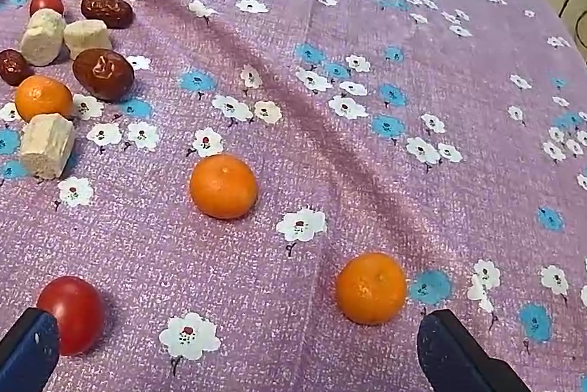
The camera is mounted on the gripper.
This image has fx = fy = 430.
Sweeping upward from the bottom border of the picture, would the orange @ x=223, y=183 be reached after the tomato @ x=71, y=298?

yes

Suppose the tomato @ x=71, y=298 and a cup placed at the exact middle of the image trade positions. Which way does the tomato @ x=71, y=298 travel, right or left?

right

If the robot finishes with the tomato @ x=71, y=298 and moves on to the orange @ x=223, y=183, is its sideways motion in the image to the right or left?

right

